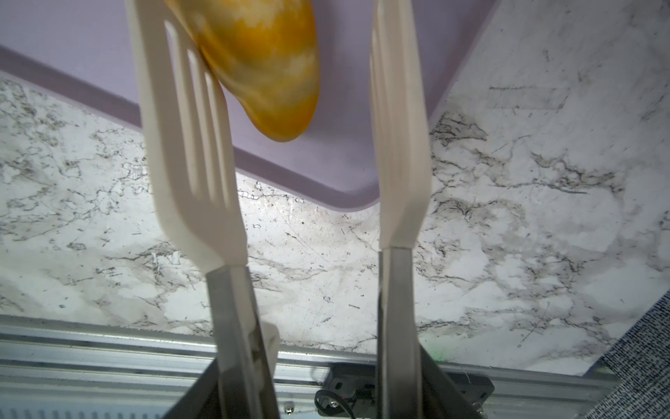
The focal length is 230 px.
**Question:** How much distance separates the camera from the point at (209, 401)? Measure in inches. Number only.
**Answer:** 2.4

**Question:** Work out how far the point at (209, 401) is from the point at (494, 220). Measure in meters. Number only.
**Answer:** 0.214

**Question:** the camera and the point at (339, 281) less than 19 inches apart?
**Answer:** yes

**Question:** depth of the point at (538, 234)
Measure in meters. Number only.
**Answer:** 0.200

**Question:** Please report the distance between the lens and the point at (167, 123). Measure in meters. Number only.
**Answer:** 0.065

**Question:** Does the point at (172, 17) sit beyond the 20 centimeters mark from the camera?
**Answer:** no

